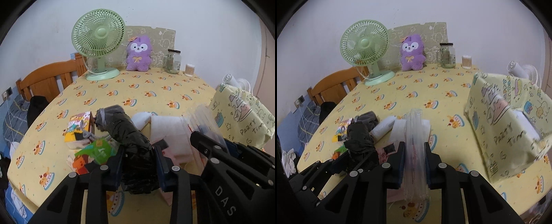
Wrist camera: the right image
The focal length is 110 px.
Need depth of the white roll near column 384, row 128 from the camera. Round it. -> It's roughly 21 centimetres from the lens.
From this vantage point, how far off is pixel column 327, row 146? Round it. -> 21 centimetres from the camera.
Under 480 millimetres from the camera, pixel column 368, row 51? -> Yes
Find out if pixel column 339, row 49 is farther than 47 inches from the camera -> No
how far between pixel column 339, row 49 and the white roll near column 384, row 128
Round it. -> About 83 centimetres.
